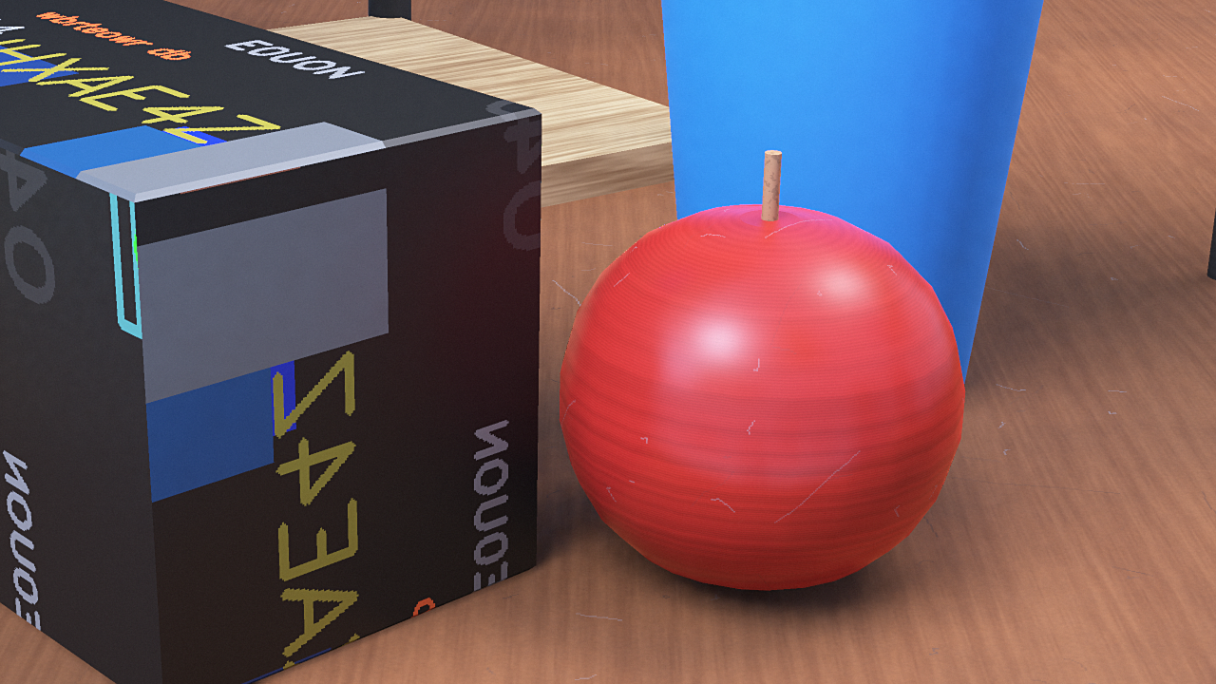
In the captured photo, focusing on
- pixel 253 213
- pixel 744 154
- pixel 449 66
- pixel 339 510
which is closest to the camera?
pixel 253 213

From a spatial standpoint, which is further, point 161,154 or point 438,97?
point 438,97

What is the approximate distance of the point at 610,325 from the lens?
0.997 ft

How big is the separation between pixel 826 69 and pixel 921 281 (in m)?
0.06

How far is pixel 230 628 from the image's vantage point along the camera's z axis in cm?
28.6

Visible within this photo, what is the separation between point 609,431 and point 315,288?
0.161 ft

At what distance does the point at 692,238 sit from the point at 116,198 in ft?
0.29

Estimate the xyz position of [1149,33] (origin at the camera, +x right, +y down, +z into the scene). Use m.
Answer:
(0.182, -0.104, 0.705)

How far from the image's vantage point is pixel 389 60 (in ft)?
1.97

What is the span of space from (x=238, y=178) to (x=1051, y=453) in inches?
6.71

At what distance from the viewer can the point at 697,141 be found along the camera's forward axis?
374 mm

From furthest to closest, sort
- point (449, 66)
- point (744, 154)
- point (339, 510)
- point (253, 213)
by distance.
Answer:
point (449, 66) → point (744, 154) → point (339, 510) → point (253, 213)

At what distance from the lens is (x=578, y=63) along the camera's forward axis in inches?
25.43

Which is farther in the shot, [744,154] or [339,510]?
[744,154]

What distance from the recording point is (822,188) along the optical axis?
36.2 centimetres

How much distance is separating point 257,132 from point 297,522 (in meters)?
0.05

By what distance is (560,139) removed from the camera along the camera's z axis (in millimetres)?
524

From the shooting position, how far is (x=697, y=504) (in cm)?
29.6

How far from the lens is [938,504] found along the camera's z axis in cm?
35.3

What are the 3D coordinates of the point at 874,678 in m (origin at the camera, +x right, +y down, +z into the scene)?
(0.038, 0.048, 0.298)

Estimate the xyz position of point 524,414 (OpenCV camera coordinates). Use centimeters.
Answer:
(-1.3, 1.1, 31.5)
